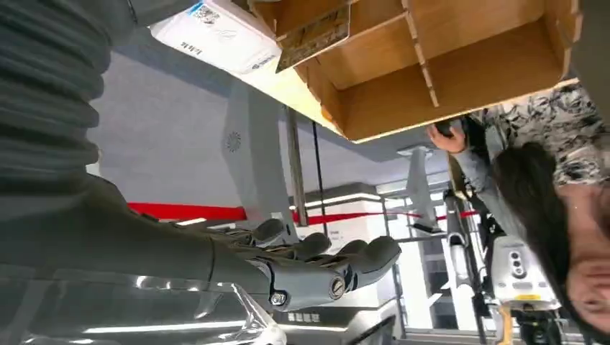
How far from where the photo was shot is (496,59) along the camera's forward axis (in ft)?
0.879

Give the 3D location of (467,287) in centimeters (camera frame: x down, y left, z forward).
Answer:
(63.0, -90.5, 172.2)

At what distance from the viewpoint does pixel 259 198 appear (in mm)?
1256

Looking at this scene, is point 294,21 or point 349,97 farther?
point 349,97

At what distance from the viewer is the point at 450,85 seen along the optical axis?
28.3 centimetres

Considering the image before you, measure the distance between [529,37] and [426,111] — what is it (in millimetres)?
99

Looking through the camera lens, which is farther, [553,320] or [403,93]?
[553,320]

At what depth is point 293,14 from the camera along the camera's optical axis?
238mm

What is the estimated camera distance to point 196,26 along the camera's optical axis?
0.951 feet

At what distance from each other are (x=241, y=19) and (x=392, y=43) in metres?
0.142

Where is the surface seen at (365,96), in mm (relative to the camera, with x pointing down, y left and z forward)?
(-81, -63, 323)

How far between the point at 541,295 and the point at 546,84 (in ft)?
5.286

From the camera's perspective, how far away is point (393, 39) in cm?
28.1

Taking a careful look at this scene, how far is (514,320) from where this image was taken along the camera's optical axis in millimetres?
1559

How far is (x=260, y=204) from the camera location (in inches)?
49.19

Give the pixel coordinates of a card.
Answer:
[314, 37]

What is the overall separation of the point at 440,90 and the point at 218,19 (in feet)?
0.708

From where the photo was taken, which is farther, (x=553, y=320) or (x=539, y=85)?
(x=553, y=320)
